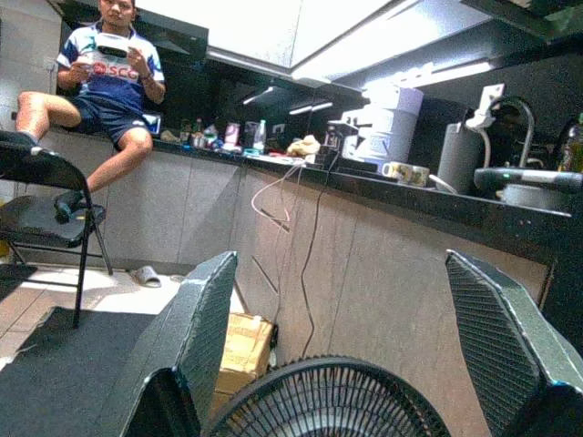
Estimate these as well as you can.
Looking at pixel x=524, y=201 and pixel x=294, y=223, the camera sits closer to pixel x=524, y=201.
Comparing pixel x=459, y=269 with pixel x=437, y=242, the nearer to the camera is pixel x=459, y=269.
Pixel x=369, y=208 is at a depth of 865 millimetres.
Of the two, pixel x=426, y=218 and pixel x=487, y=301, the one nearest the camera is pixel x=487, y=301.
Pixel x=459, y=269 lies at a distance from pixel x=369, y=208 of about 776 millimetres.
